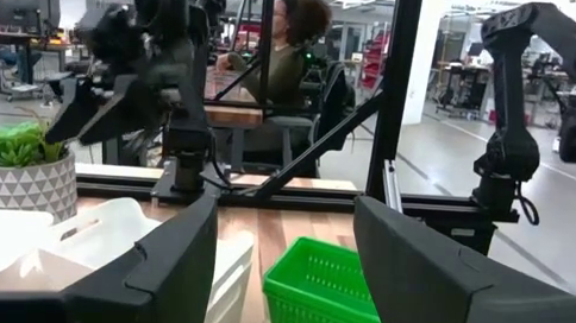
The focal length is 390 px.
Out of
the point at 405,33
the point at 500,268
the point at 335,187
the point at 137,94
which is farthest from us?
the point at 335,187

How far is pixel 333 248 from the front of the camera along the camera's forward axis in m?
0.488

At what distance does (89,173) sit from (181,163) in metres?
0.220

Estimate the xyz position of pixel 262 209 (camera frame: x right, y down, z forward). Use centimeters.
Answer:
(-5.1, 9.2, 74.4)

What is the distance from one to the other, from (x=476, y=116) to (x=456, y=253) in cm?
622.3

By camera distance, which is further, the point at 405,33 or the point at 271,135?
the point at 271,135

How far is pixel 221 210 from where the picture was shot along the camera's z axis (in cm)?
72.0

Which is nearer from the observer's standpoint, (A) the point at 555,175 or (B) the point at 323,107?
(B) the point at 323,107

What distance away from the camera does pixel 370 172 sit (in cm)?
75.4

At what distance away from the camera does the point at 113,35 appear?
14.66 inches

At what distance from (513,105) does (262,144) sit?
3.609 feet

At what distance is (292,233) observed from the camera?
668 mm

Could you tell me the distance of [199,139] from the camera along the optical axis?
0.702m

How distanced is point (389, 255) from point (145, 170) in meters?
0.816

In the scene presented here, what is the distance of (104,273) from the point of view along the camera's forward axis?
6.1cm

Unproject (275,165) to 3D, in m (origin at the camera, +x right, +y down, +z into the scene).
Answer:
(-0.059, 0.017, 1.733)

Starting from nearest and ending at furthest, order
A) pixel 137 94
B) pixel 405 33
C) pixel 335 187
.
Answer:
pixel 137 94, pixel 405 33, pixel 335 187

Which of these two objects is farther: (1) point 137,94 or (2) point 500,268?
(1) point 137,94

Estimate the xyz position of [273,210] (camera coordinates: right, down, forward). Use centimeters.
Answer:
(-3.0, 9.4, 74.3)

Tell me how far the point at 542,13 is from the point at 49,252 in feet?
2.504

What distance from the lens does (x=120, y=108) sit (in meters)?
0.375

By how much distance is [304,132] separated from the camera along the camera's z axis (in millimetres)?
1790

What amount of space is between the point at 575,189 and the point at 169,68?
15.339ft
